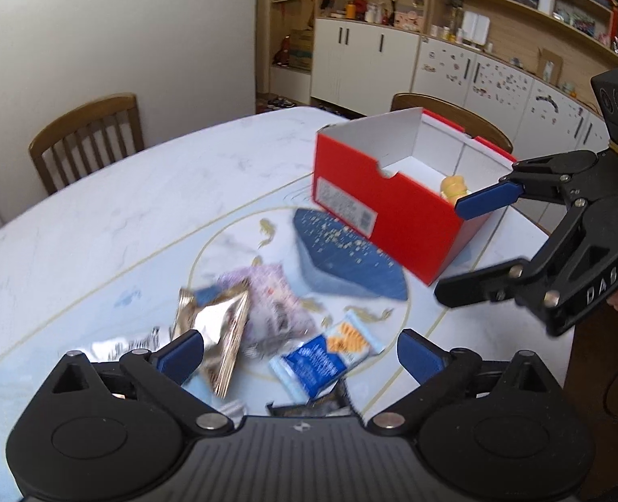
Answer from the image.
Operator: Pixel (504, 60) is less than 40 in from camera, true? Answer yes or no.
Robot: no
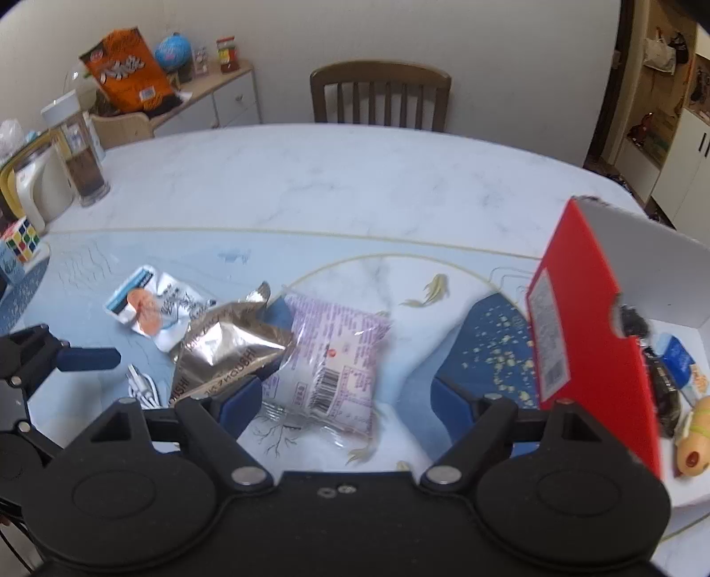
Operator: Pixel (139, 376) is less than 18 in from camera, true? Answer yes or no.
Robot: yes
